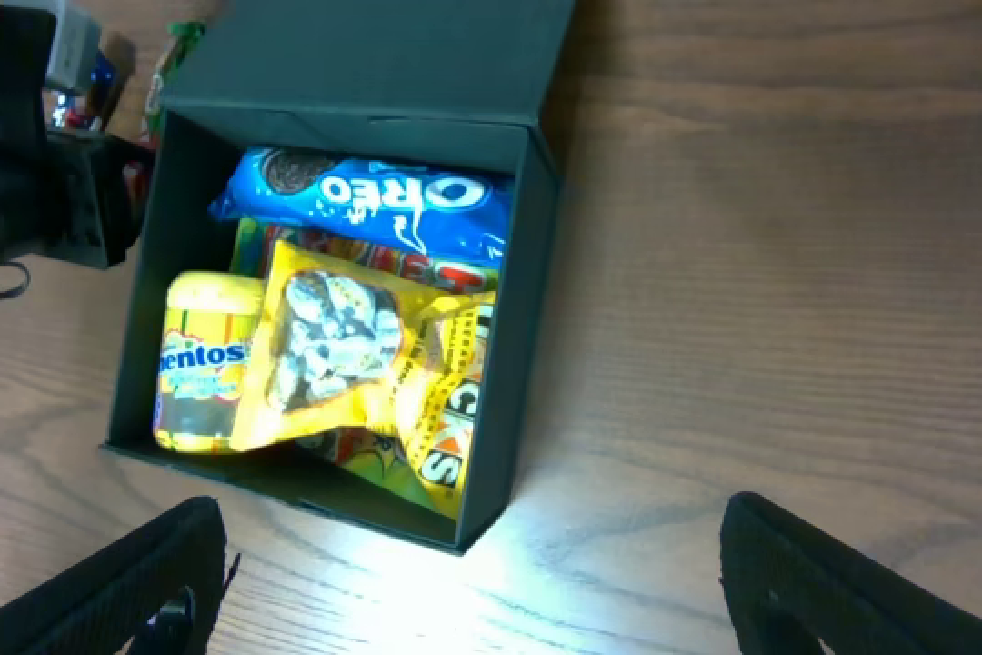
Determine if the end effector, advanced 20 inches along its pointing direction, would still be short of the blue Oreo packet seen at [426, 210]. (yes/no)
No
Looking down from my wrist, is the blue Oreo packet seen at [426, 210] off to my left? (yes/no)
Yes
